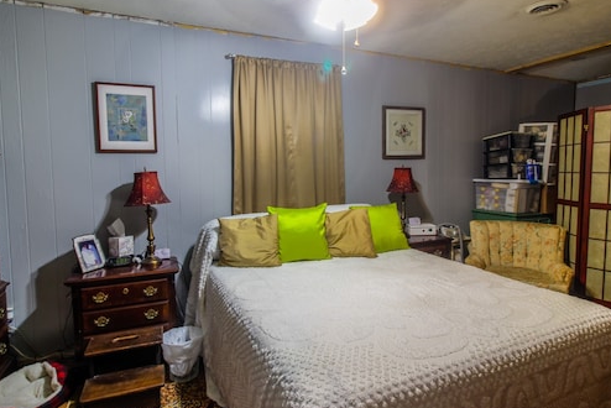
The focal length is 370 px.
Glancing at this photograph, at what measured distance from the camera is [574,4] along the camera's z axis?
7.96ft

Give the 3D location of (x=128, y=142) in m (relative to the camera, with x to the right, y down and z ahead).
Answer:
(-1.26, -0.44, 2.64)

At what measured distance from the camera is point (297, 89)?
3.08 metres

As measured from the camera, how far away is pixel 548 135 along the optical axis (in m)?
3.72

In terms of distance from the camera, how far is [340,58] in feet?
10.8

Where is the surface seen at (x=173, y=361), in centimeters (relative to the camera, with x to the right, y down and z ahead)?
(-79, 95, 227)

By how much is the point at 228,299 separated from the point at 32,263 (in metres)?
1.52

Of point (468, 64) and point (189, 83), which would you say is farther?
point (468, 64)

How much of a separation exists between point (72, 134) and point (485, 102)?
391 centimetres

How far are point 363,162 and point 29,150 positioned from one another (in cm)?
256

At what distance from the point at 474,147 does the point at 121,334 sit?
3705 mm

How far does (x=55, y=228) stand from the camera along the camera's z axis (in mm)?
2520

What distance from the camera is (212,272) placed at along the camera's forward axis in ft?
7.75

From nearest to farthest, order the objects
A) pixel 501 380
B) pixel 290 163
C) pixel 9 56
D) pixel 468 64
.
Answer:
pixel 501 380, pixel 9 56, pixel 290 163, pixel 468 64

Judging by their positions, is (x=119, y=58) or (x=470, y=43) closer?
(x=119, y=58)

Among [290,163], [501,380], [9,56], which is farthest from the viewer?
[290,163]

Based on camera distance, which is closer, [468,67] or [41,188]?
[41,188]

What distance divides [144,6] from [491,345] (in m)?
2.72

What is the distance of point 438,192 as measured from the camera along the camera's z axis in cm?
388

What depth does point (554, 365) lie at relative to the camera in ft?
4.46

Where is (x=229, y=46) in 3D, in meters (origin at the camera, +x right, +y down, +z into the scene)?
(-0.59, -1.23, 2.87)

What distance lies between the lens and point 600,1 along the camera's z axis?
2.38m

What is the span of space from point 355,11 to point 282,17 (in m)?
0.89
